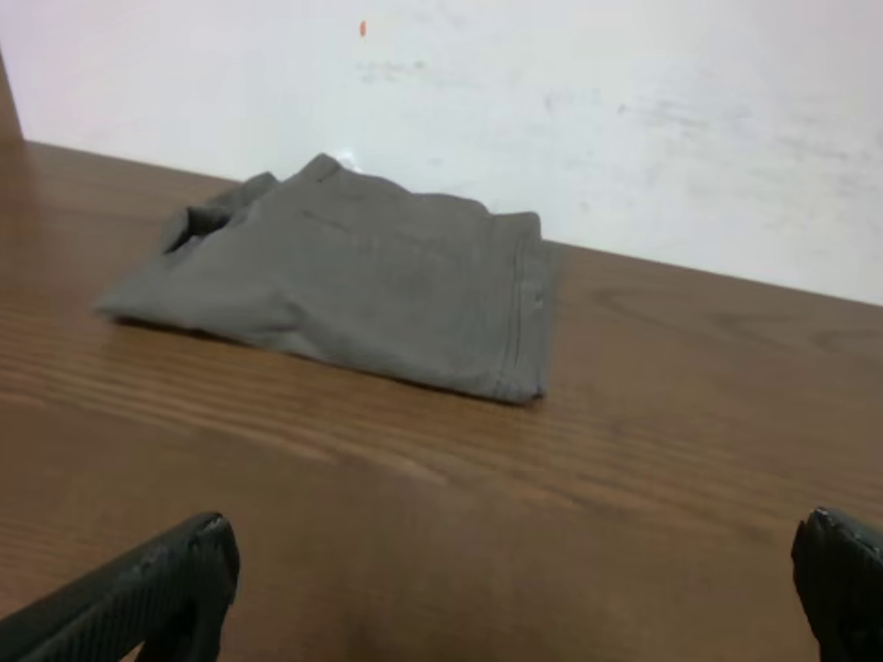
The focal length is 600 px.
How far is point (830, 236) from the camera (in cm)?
58.4
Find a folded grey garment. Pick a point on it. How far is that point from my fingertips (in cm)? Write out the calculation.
Where the fingertips would meet: pixel (512, 543), depth ~ 9.5 cm
Folded grey garment: pixel (357, 276), depth ~ 42.6 cm
Forward = object depth - fingertip depth = 42.6 - 9.5 = 33.1 cm
Right of the fingertips ~ -11.4 cm
Down from the fingertips ~ -7.3 cm
Distance = sqrt(forward**2 + right**2 + down**2) = sqrt(33.1**2 + (-11.4)**2 + (-7.3)**2) = 35.8 cm
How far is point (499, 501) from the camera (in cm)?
31.6
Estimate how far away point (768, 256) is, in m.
0.602
